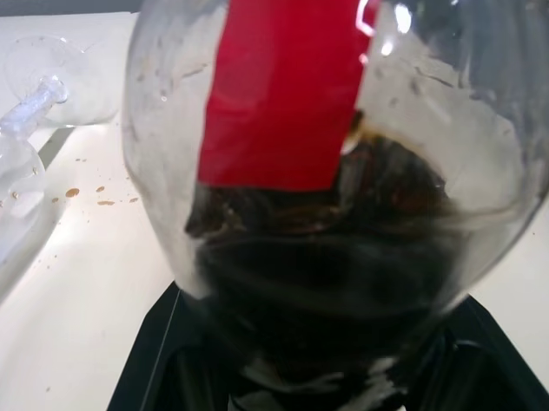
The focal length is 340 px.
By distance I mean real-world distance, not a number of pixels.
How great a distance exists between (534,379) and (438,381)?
0.054 ft

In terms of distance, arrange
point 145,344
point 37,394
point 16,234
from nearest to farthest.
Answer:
point 145,344 → point 37,394 → point 16,234

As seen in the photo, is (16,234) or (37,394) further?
(16,234)

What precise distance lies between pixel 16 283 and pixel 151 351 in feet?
0.502

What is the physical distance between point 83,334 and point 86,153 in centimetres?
14.8

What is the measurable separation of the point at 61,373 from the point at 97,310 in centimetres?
2.9

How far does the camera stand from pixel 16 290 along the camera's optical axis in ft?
0.553

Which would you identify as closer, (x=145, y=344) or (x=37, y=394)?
(x=145, y=344)

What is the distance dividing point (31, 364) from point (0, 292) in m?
0.046

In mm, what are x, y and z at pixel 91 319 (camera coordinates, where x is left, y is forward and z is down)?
(84, 157, 53)

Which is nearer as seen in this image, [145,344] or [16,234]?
[145,344]

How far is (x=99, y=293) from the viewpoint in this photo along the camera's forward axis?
166mm

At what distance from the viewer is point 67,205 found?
21.2 cm

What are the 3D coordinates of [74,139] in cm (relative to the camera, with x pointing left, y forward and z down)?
(15.6, 26.4, -5.2)

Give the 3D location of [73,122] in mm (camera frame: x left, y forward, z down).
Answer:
(164, 277, -68)

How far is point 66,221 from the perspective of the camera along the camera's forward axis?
7.92 inches

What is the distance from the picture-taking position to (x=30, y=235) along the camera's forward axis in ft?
0.634

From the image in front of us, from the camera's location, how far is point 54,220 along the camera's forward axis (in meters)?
0.202

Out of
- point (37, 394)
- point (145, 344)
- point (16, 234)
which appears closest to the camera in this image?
point (145, 344)

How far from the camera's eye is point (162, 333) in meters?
0.066

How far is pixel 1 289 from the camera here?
167mm

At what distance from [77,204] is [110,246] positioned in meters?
0.048

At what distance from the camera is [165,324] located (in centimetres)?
6.8
